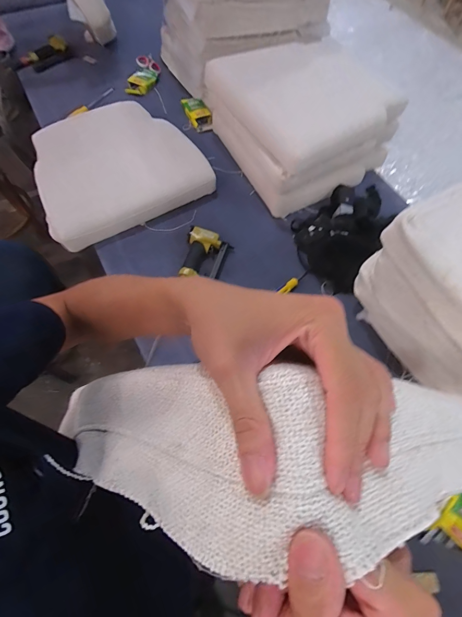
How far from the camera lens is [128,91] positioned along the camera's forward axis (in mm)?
1356

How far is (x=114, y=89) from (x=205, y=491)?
167.1 cm

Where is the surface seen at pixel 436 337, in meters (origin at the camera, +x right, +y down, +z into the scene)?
(0.438, 0.062, 0.673)

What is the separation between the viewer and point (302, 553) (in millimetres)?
137

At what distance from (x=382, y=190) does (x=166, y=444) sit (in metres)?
1.214

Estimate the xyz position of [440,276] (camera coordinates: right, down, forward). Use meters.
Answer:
(0.380, -0.058, 0.573)

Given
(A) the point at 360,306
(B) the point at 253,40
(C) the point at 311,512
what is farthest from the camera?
(B) the point at 253,40

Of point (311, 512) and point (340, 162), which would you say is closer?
point (311, 512)

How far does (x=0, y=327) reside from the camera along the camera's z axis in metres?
0.302

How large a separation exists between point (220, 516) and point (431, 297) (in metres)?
0.617

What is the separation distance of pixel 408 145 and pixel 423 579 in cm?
163.4

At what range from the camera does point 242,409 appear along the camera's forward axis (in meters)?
0.159

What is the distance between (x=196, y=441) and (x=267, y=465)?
0.180 feet

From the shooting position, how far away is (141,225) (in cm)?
101.3

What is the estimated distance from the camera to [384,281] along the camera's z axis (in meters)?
0.720

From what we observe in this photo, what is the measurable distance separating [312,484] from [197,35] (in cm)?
133.1

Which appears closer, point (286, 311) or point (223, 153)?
point (286, 311)

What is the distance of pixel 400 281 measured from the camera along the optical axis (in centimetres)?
68.3

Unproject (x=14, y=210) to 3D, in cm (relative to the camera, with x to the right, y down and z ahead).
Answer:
(-145.0, -65.4, 211.7)

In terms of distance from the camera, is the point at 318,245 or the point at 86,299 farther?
the point at 318,245

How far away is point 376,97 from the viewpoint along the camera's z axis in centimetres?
105.8

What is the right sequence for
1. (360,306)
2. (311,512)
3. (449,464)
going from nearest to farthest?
(311,512)
(449,464)
(360,306)

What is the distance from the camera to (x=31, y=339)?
1.036 feet
